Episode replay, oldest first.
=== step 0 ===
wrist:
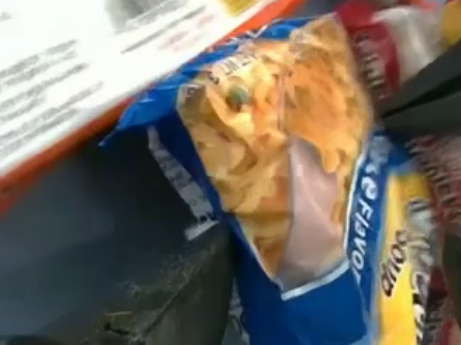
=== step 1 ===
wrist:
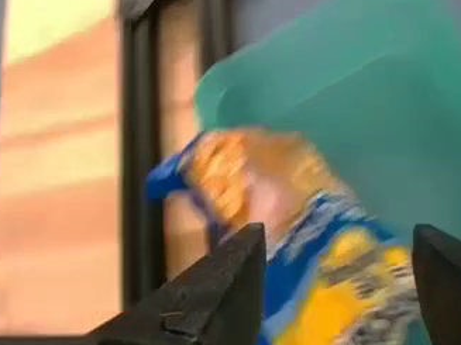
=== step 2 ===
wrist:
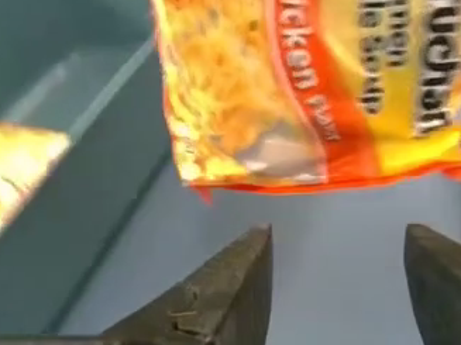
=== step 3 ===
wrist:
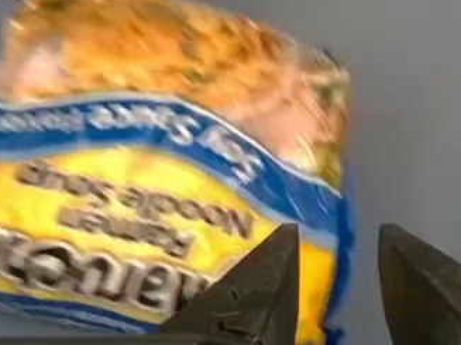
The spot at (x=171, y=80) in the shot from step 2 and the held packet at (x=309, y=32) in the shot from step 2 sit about 47 millimeters from each other.
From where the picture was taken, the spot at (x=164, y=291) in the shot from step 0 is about 73 millimeters away.
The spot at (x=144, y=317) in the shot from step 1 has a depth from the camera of 66 millimeters.
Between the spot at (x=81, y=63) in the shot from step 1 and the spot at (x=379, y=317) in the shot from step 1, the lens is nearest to the spot at (x=379, y=317) in the shot from step 1.
